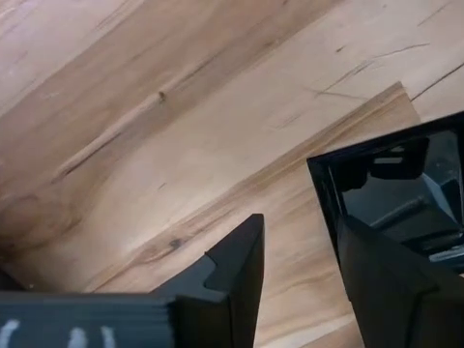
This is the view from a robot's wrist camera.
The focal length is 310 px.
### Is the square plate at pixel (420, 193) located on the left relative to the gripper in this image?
No

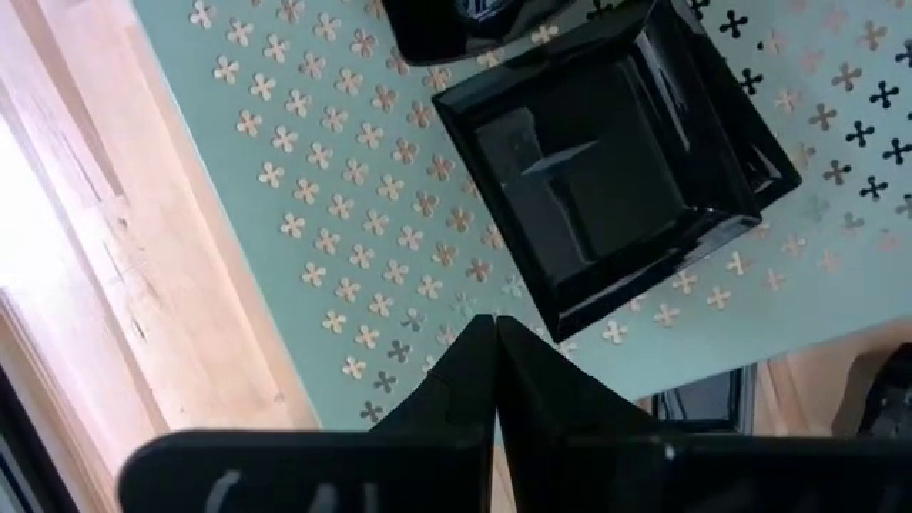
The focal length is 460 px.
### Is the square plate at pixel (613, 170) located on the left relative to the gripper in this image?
No

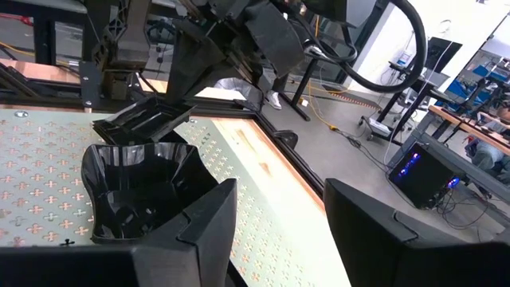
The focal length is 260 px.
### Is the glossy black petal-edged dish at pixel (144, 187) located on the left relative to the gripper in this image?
Yes

